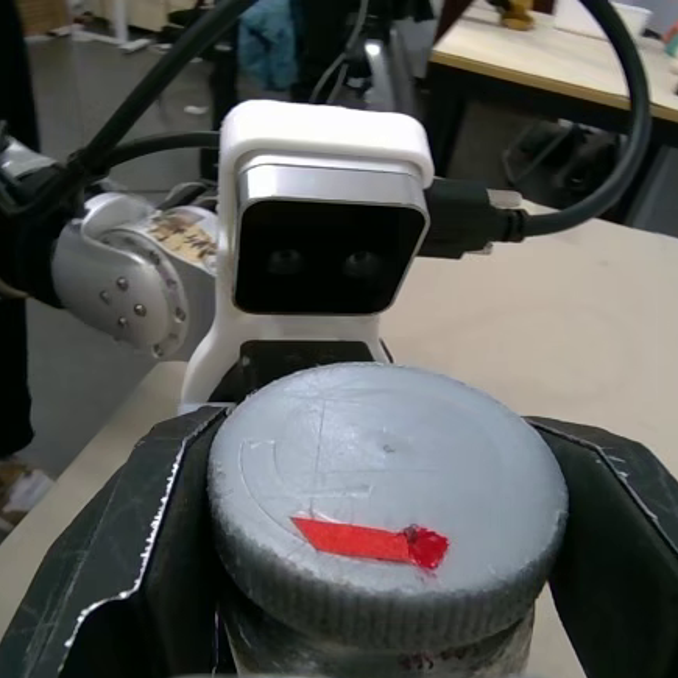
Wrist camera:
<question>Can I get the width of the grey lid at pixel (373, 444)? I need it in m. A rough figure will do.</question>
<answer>0.04 m</answer>
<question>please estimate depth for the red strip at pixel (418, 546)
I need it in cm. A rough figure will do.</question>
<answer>7 cm</answer>
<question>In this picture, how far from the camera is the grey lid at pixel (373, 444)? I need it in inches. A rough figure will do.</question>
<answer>3 in</answer>
